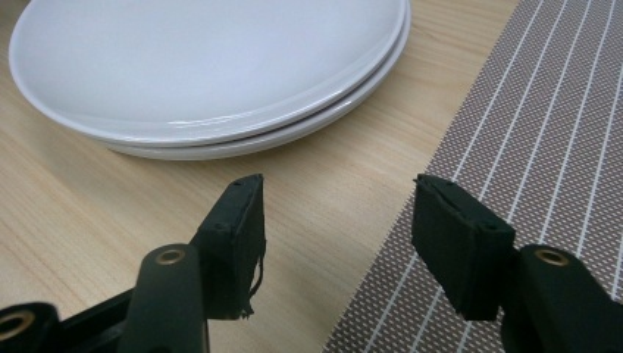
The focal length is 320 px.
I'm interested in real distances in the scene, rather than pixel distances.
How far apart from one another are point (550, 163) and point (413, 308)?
0.092 metres

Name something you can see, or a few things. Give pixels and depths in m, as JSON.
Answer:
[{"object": "striped placemat", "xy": [537, 147], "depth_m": 0.146}]

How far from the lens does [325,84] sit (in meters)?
0.132

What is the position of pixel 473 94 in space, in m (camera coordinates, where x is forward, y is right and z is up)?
(0.165, 0.085, 0.042)

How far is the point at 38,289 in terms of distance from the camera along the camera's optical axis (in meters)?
0.122

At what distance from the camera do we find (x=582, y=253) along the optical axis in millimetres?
120

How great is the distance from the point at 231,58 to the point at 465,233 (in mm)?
161

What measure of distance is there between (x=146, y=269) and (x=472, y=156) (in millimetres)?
137

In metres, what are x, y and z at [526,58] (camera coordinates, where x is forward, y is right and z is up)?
(0.178, 0.121, 0.066)

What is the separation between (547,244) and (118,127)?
0.171 metres

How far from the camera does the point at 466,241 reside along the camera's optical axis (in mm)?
69

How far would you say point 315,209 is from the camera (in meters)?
0.135

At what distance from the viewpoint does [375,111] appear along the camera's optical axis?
0.533 feet

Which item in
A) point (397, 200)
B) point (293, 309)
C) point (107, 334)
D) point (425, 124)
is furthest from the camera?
point (425, 124)

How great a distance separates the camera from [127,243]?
0.131 m

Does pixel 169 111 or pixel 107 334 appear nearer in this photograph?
pixel 107 334

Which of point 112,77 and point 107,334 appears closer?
point 107,334

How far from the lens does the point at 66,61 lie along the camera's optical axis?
160mm
